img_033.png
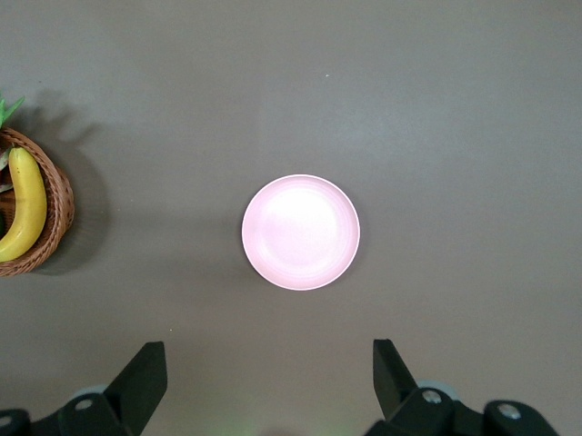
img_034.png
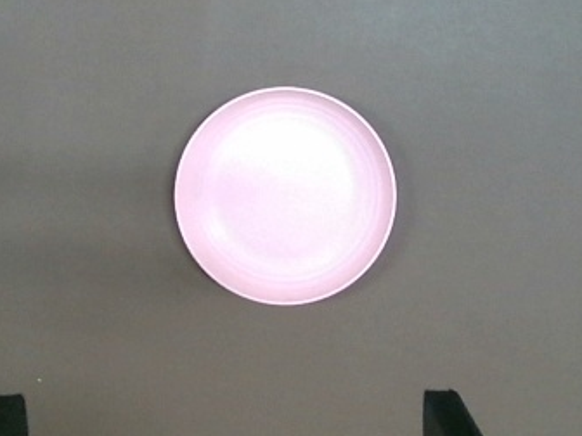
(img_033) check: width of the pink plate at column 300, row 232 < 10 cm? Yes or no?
No.
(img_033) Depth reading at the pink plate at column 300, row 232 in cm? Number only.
60.4
